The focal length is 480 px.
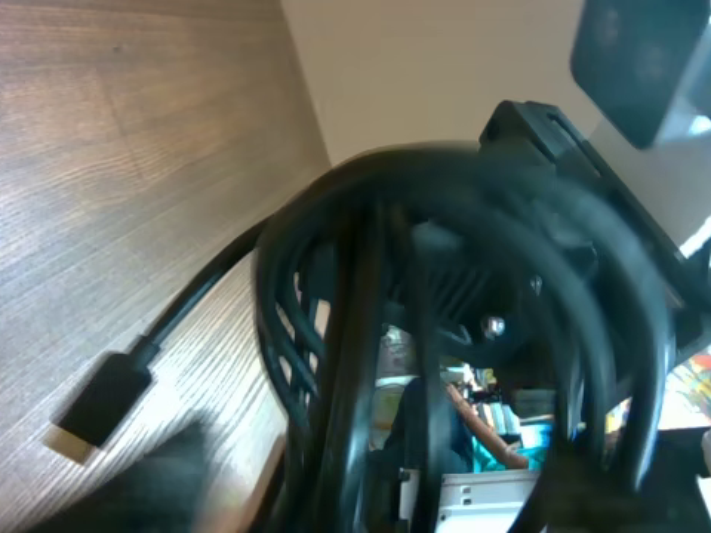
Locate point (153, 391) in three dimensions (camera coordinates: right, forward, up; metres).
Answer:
(-0.166, 0.405, -0.104)

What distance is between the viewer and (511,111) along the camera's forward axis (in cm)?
16.8

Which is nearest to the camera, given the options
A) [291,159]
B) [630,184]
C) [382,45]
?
[630,184]

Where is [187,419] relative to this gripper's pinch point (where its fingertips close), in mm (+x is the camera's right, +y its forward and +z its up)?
(-155, 343, -104)

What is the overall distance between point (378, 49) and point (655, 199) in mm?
719

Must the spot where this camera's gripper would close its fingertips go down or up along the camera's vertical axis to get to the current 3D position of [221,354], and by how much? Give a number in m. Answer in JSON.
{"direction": "down", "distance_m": 0.056}

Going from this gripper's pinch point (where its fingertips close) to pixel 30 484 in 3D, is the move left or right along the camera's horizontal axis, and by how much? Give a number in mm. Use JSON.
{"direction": "left", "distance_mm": 202}

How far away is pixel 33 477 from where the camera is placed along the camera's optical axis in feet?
0.992

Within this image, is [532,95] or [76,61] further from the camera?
[532,95]

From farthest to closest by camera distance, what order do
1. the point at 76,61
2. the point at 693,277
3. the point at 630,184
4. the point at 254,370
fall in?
the point at 254,370 → the point at 76,61 → the point at 630,184 → the point at 693,277

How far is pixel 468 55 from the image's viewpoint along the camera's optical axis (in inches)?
29.73

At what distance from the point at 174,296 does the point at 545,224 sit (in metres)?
0.385

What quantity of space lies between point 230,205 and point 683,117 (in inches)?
19.34

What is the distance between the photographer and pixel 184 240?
0.469m

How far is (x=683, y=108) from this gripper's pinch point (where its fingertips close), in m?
0.108

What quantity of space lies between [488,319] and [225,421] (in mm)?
404

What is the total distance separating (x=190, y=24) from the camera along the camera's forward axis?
0.529 meters

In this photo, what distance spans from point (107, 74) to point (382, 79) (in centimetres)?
49.4

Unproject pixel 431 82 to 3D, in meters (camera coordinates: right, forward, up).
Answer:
(0.127, 0.787, 0.304)

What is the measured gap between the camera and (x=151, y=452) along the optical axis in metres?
0.394

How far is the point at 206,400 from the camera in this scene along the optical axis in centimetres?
46.5

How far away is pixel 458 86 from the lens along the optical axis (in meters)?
0.780

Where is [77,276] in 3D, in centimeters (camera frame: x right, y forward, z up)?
(-19.8, 35.3, -0.7)

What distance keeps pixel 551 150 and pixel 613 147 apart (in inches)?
0.84

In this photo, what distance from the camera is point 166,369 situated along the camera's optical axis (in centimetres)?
42.2

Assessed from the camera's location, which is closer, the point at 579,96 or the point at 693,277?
the point at 693,277

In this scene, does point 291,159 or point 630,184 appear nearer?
point 630,184
